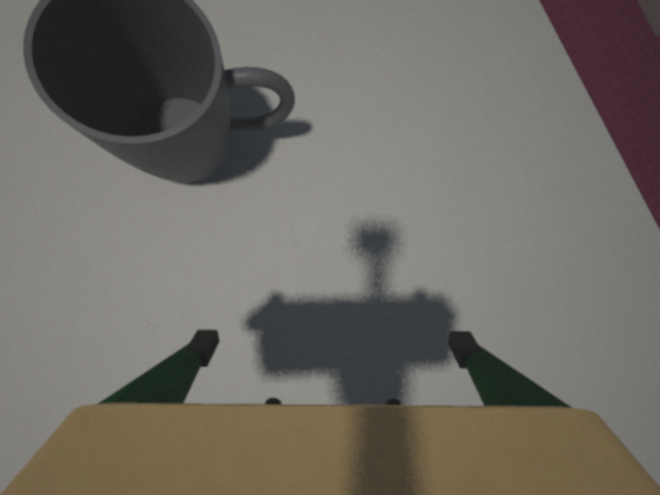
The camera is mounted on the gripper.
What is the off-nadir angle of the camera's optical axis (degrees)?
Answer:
About 12°.
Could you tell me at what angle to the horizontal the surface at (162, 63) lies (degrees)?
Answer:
About 85°.
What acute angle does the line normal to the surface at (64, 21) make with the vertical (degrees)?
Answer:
About 90°.
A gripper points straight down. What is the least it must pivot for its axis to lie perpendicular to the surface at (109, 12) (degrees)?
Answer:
About 89°.
